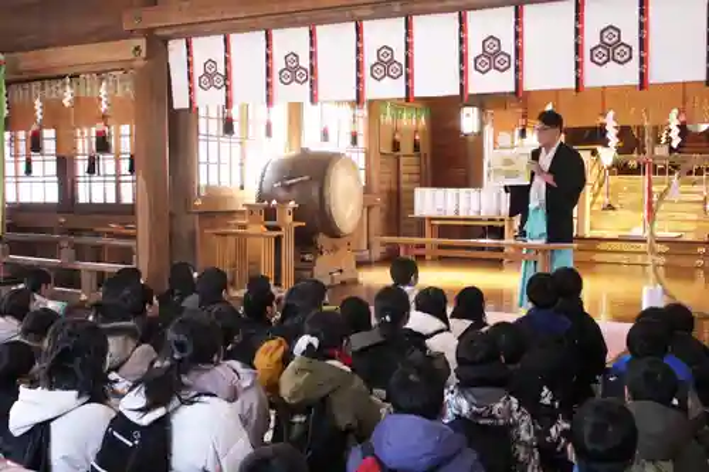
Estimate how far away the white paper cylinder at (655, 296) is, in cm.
634.8
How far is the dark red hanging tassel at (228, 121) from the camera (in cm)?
898.4
